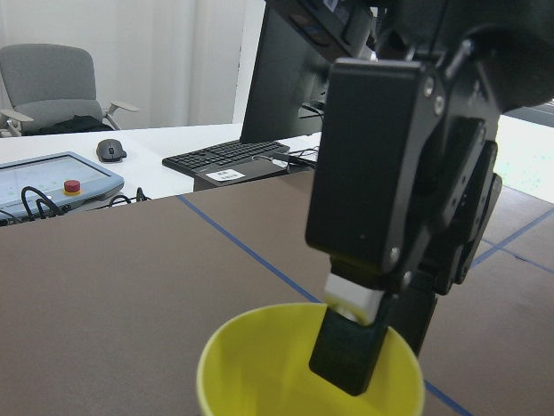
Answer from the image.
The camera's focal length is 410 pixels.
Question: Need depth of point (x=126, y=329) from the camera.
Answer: 41.0 centimetres.

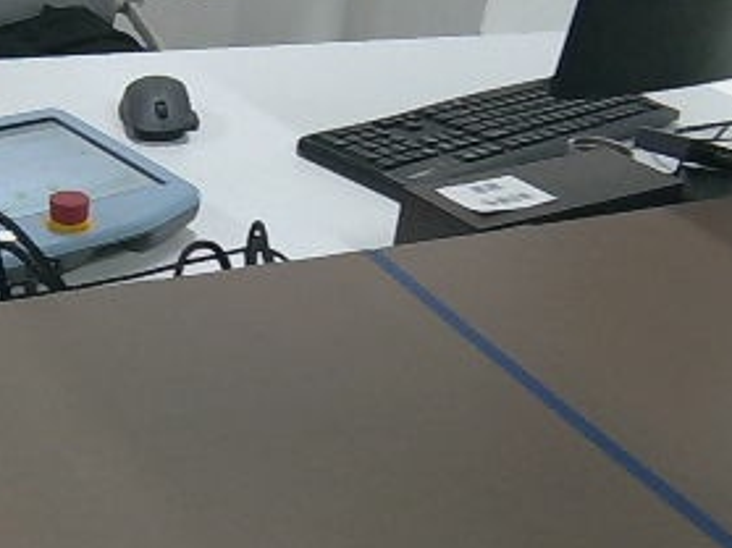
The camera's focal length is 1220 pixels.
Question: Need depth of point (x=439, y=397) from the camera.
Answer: 56.5 centimetres.

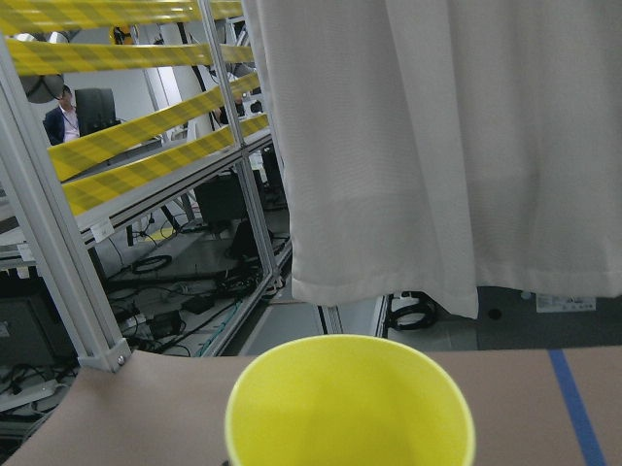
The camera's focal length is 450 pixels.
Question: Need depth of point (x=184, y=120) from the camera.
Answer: 186.1 centimetres.

